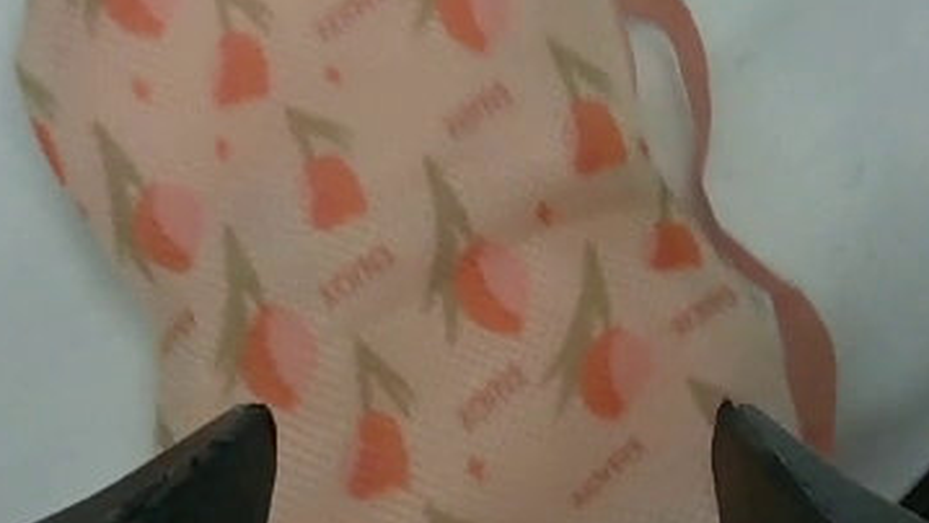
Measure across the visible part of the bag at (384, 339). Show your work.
Real size ≈ 19.1 cm
Edge pixels: (158, 406), (732, 238)
Size in the image = √((732 - 158)² + (406 - 238)²) = 598 px
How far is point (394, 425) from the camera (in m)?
0.27
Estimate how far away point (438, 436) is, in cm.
26.7
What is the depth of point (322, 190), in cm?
28.0
